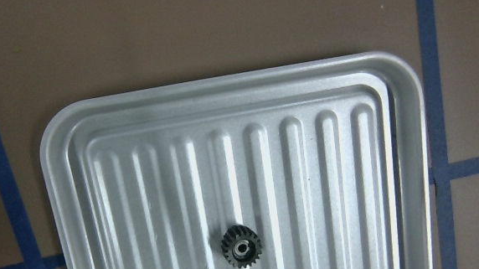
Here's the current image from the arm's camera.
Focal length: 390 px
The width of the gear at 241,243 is 2.2 cm.
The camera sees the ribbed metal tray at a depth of 21.8 cm.
